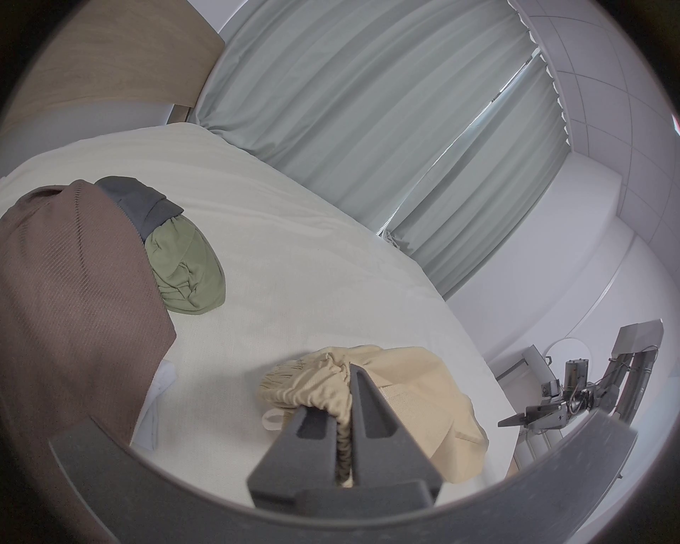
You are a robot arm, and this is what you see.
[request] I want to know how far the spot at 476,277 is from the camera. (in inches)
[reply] 70.8 in
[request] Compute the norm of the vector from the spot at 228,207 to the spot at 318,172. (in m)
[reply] 0.818 m
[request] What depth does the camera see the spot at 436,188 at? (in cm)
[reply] 120.1 cm
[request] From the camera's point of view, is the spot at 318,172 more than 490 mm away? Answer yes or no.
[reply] Yes
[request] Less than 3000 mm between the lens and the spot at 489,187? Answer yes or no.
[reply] Yes
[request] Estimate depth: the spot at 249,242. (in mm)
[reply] 332 mm
